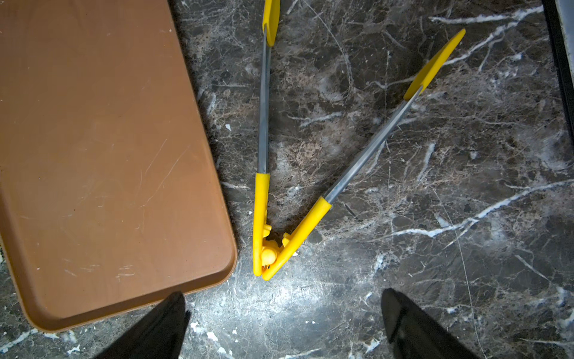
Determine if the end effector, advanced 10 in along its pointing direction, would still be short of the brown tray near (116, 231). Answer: No.
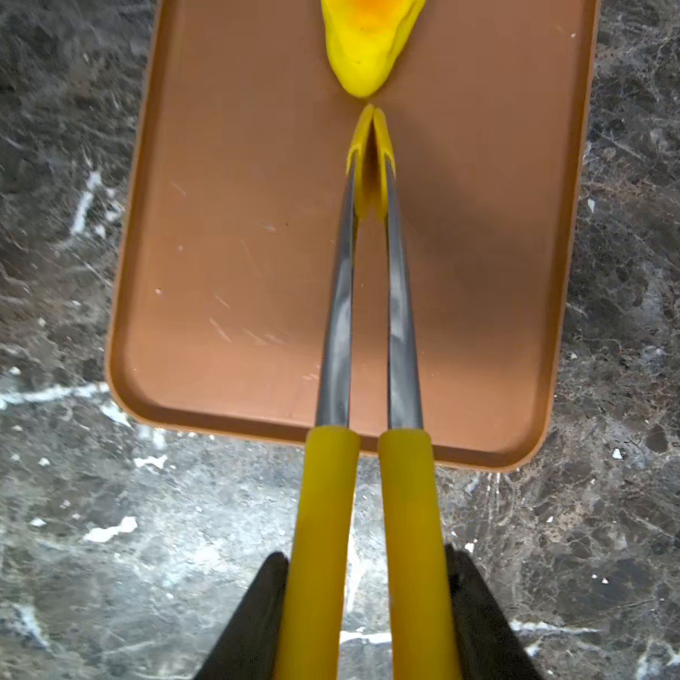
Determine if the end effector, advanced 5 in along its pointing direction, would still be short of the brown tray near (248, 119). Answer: Yes.
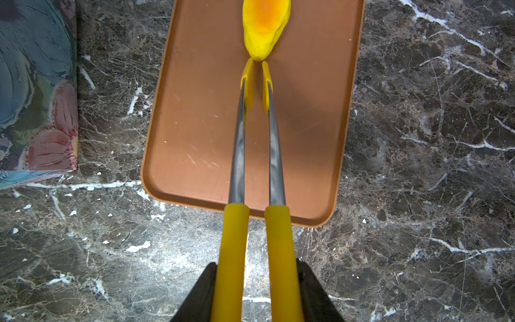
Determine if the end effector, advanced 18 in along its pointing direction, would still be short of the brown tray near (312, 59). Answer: No.
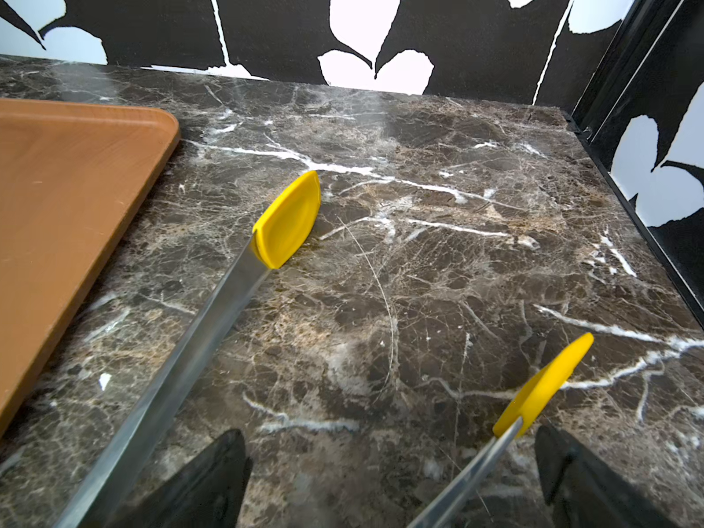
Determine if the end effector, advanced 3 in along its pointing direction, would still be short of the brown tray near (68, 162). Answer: Yes.
